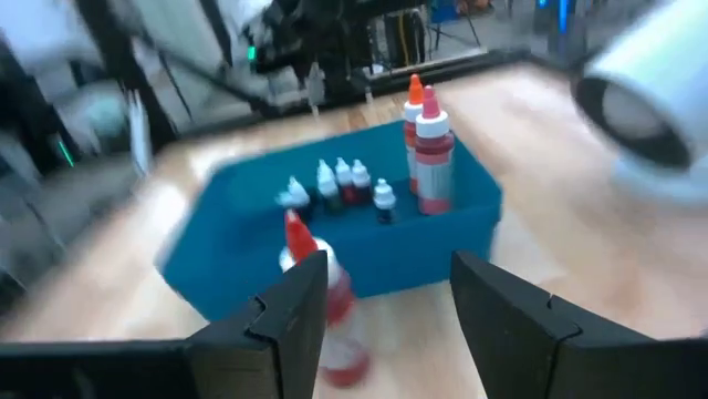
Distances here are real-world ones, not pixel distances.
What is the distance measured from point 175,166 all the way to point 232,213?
0.950 ft

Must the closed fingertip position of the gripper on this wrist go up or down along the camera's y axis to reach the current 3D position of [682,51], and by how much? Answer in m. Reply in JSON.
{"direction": "up", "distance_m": 0.120}

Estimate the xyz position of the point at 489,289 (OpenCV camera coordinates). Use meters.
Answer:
(0.030, 0.020, 0.081)

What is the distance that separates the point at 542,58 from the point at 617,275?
1.788 ft

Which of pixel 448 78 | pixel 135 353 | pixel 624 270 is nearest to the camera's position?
pixel 135 353

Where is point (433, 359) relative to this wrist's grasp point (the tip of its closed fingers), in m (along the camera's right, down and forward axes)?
(0.039, 0.082, 0.119)

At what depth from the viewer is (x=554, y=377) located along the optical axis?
0.060 m

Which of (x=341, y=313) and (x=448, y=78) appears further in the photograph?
(x=448, y=78)

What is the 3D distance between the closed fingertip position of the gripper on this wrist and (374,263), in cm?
15.2

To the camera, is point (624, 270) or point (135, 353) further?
point (624, 270)

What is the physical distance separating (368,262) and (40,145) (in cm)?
77.9

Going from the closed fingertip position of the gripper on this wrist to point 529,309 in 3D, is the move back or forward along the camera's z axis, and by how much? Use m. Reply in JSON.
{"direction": "back", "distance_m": 0.041}

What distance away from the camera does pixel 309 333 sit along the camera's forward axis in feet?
0.264

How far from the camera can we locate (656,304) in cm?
22.8

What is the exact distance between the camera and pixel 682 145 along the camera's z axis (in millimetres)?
254

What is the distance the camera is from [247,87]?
718mm

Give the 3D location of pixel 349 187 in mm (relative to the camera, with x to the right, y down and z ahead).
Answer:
(-7, -14, 385)

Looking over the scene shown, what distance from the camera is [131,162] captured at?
2.283ft

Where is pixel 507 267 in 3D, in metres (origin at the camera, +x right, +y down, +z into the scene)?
(0.119, 0.052, 0.280)

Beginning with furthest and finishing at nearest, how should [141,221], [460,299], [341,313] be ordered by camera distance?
1. [141,221]
2. [341,313]
3. [460,299]

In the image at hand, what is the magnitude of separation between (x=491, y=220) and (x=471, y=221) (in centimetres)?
1.4

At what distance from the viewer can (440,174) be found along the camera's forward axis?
0.317 metres

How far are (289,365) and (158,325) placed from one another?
11.65 inches

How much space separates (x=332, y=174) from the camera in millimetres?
386

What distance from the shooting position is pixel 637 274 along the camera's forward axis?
0.250 meters

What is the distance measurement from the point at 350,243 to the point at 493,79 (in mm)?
553

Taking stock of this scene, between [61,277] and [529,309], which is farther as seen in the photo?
[61,277]
